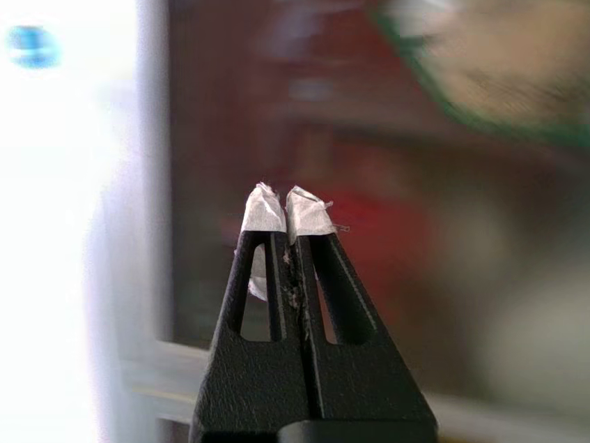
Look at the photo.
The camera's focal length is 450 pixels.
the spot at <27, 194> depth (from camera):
0.599 metres.
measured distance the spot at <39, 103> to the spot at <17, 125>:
0.051 metres.
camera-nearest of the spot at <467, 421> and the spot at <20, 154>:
The spot at <467, 421>.
